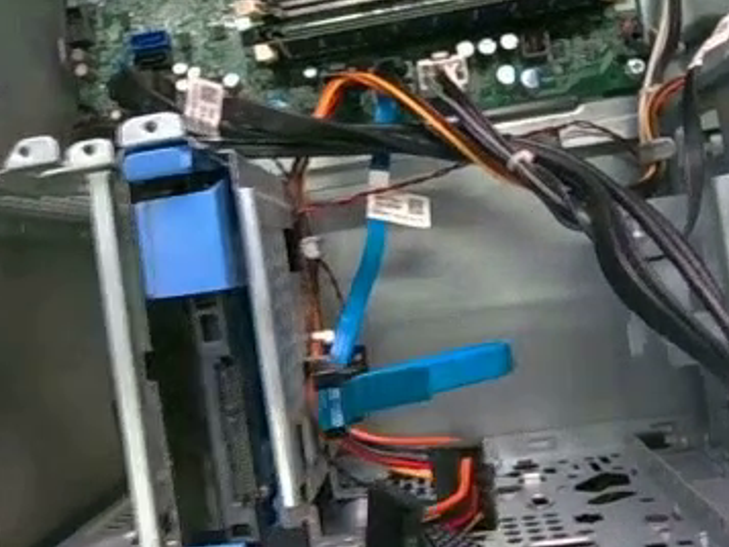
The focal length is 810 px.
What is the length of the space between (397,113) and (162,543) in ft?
0.582

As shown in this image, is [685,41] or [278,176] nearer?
[278,176]

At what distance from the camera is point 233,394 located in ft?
0.713

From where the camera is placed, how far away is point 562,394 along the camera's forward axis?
36.1cm

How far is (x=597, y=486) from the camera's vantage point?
30.6 centimetres

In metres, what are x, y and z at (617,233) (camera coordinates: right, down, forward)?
(0.077, -0.012, 0.252)

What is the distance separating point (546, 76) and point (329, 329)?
0.460 feet

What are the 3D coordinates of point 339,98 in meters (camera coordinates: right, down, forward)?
(-0.010, -0.069, 0.317)

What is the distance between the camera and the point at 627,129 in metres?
0.345

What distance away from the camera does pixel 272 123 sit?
0.282 m

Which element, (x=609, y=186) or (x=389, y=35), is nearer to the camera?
(x=609, y=186)

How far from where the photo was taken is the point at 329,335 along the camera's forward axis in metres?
0.291

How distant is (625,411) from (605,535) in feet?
0.367

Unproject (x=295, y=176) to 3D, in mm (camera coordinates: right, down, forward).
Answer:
(-26, -36, 296)

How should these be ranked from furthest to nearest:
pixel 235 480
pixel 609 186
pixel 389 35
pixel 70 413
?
pixel 389 35 → pixel 70 413 → pixel 609 186 → pixel 235 480

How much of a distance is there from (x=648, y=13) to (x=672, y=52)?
23mm

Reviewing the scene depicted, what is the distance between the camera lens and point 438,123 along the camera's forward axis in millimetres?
292

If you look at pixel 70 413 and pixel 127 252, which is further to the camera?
pixel 70 413

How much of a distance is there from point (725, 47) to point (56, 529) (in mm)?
272

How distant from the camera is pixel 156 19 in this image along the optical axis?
13.89 inches

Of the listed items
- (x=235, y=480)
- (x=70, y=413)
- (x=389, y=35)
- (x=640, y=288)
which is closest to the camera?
(x=235, y=480)

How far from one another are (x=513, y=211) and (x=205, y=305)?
0.184 m

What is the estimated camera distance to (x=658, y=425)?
1.169 feet
